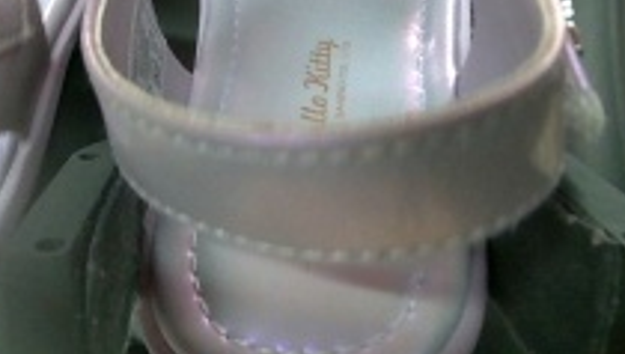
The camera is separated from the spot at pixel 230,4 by 15.3 cm.
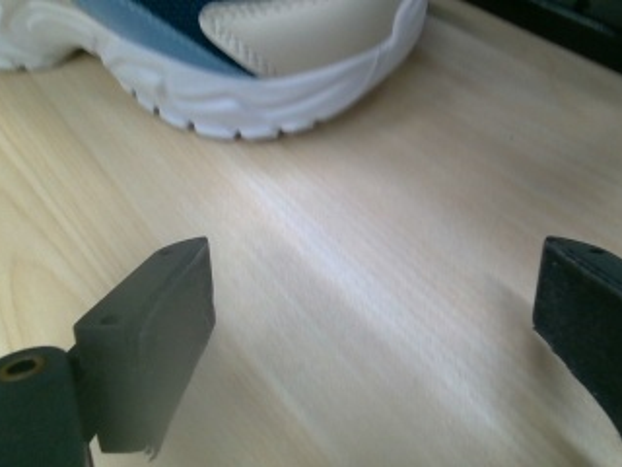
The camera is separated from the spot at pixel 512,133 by 13.5 cm.
